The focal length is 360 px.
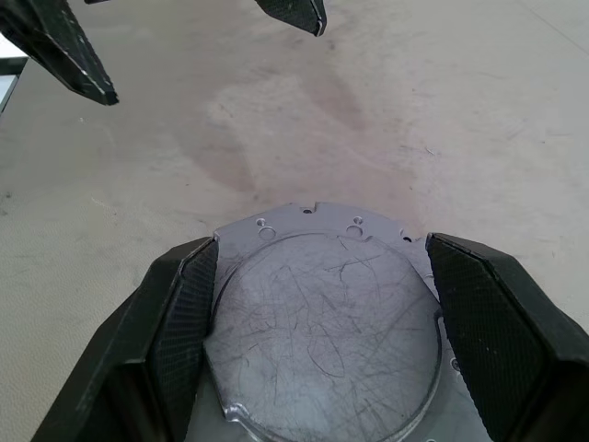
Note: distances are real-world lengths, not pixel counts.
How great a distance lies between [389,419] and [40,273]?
0.414 ft

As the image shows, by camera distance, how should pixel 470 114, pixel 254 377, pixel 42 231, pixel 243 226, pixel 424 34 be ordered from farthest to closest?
pixel 424 34 > pixel 470 114 > pixel 42 231 > pixel 243 226 > pixel 254 377

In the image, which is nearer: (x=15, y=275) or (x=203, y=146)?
(x=15, y=275)

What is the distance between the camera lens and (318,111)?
18.9 centimetres

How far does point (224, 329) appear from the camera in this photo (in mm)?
86

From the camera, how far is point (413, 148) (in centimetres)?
17.2

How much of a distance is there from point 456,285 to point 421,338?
1.5 cm

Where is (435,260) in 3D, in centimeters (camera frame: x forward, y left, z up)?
(9.2, -3.7, -1.0)

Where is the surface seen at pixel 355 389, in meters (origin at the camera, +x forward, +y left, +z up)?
(0.077, -0.014, -0.036)

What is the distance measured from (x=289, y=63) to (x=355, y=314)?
17.5 centimetres

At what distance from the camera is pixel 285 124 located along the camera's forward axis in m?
0.183

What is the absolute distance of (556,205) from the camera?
0.494 ft

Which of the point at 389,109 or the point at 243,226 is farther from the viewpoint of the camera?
the point at 389,109

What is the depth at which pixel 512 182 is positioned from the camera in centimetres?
15.9

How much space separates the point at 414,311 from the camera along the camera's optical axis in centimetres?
8.9

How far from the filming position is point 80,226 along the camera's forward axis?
14.4 cm

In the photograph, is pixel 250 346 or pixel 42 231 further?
pixel 42 231

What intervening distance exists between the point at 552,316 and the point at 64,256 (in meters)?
0.148

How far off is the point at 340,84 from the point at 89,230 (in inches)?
5.84

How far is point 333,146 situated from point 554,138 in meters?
0.109

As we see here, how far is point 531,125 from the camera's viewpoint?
18.3 cm

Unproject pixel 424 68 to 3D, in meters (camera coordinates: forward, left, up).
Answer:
(0.215, -0.080, 0.091)

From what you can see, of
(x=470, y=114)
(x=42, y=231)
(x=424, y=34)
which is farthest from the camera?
(x=424, y=34)
